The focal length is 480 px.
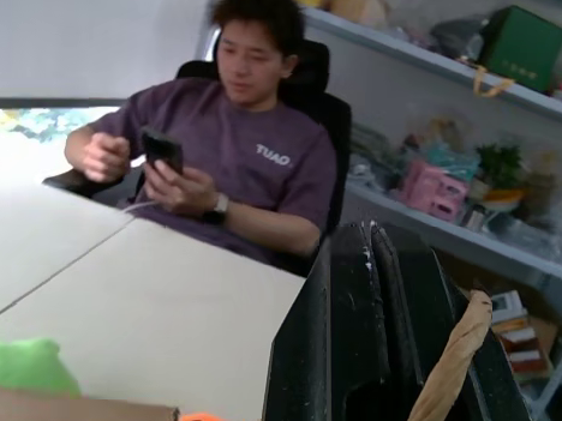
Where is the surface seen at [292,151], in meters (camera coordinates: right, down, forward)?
(0.028, -0.136, 1.090)

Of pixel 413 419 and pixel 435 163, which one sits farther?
pixel 435 163

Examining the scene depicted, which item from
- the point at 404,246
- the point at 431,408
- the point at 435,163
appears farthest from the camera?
the point at 435,163

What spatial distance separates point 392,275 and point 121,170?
0.902 m

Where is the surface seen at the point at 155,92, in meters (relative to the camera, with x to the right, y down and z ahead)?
(-0.301, -0.286, 1.168)

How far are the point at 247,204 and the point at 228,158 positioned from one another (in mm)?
111

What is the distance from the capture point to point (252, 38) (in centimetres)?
104.1

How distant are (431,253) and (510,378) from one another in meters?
0.023

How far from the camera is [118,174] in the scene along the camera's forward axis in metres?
0.912

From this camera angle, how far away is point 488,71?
1.357 m

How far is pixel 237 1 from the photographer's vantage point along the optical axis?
104.4 cm

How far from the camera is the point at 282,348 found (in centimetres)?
6.7

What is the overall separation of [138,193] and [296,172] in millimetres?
349

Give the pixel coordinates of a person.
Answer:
(237, 149)

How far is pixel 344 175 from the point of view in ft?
4.143

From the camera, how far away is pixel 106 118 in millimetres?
1147

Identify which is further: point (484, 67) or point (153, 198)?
point (484, 67)

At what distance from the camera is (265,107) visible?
1150mm
